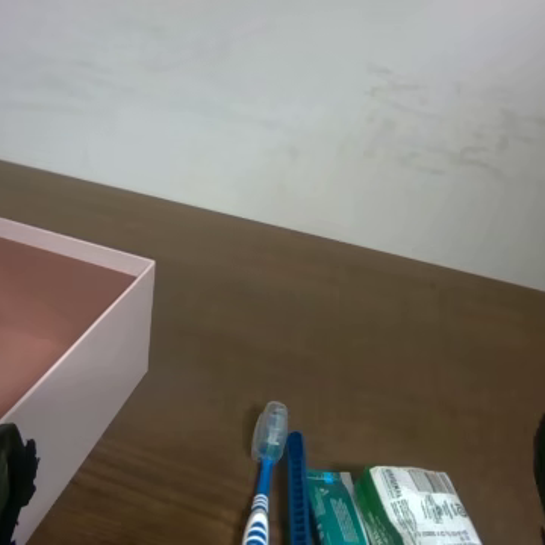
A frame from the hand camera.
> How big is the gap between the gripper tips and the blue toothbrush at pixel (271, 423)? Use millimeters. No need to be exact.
226 millimetres.
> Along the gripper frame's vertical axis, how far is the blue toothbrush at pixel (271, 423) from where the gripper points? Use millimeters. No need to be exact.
146 millimetres down.
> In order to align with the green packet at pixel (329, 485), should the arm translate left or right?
Right.
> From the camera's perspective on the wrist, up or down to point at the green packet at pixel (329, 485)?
Down.
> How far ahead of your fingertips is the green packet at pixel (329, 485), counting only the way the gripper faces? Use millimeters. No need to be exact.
142 millimetres.
